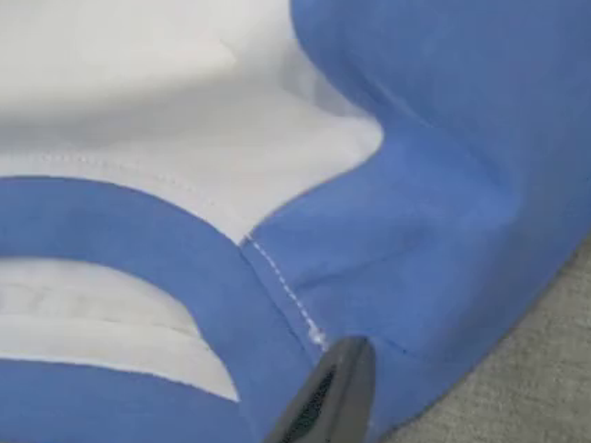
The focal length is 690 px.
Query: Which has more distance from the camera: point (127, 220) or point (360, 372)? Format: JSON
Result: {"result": "point (127, 220)"}
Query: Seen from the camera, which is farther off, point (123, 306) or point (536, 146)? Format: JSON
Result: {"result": "point (123, 306)"}
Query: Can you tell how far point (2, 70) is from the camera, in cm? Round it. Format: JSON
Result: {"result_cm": 18}
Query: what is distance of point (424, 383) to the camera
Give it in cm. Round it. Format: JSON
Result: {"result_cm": 13}
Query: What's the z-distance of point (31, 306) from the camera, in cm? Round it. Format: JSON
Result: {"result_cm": 17}
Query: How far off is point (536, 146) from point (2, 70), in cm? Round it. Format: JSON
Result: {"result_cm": 13}
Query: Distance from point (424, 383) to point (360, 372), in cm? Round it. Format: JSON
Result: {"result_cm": 3}
